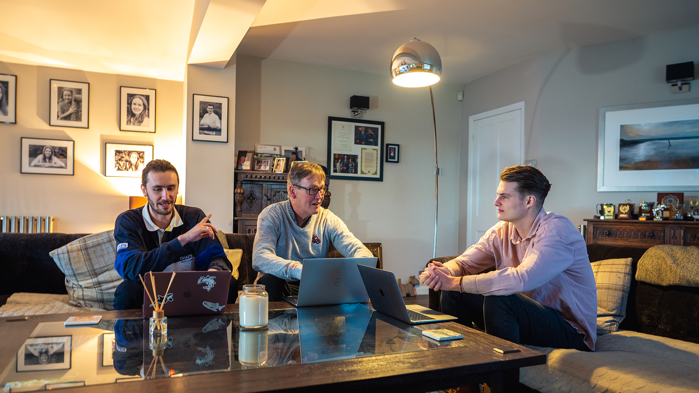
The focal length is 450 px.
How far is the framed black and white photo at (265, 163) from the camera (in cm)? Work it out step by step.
Opposite edges: (253, 161), (273, 163)
Physical span ≈ 21.4 cm
Span in pixels = √((273 − 253)² + (163 − 161)²) = 20 px
Depth = focal length × physical span ÷ span in pixels = 450 × 21.4 ÷ 20 = 481.5 cm
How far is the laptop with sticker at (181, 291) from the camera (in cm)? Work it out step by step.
Opposite edges: (144, 293), (229, 291)
Physical span ≈ 29.3 cm
Span in pixels = √((229 − 144)² + (293 − 291)²) = 85 px
Depth = focal length × physical span ÷ span in pixels = 450 × 29.3 ÷ 85 = 155.1 cm
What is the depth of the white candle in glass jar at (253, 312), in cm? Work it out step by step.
Opposite edges: (253, 294), (253, 328)
Physical span ≈ 10.8 cm
Span in pixels = 328 − 294 = 34 px
Depth = focal length × physical span ÷ span in pixels = 450 × 10.8 ÷ 34 = 142.9 cm
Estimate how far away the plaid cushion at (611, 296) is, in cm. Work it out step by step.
Opposite edges: (609, 259), (615, 331)
Physical span ≈ 35.2 cm
Span in pixels = √((615 − 609)² + (331 − 259)²) = 72 px
Depth = focal length × physical span ÷ span in pixels = 450 × 35.2 ÷ 72 = 220.0 cm
